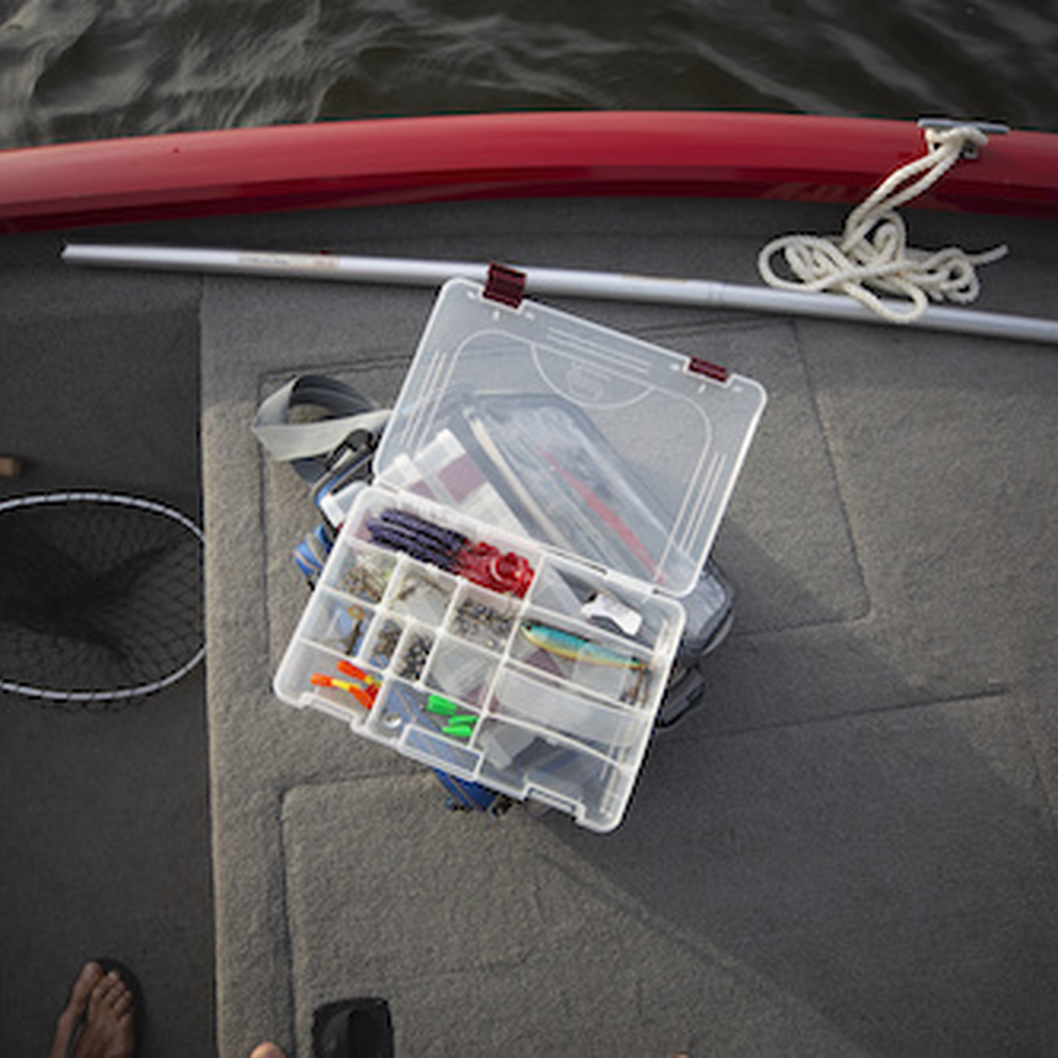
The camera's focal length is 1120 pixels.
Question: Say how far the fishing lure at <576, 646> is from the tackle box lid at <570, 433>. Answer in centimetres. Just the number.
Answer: 19.9

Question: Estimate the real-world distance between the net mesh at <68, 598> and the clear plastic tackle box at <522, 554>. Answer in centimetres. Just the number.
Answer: 59.6

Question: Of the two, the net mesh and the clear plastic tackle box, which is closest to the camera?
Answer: clear plastic tackle box

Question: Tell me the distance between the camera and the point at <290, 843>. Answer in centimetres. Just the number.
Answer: 99.2

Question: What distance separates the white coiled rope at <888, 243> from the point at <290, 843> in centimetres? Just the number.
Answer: 85.2

